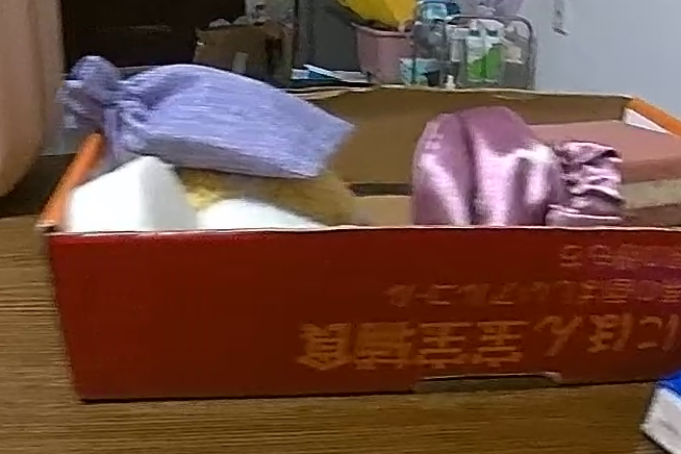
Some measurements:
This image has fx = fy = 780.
(1) To put the red cardboard box at pixel x=378, y=307 at the purple satin cloth at pixel x=482, y=166, which way in the frame must it move? Answer with up or down.
Solution: up
(2) If the robot picked up the purple satin cloth at pixel x=482, y=166, would it need to carry it left or right to reach the lilac pouch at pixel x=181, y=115?
Solution: left
(3) With the red cardboard box at pixel x=378, y=307 as the reference, is the lilac pouch to its left or right in the image?
Solution: left
(4) In this photo, which way must the red cardboard box at pixel x=378, y=307 travel vertically to reach the lilac pouch: up or down?
Solution: up
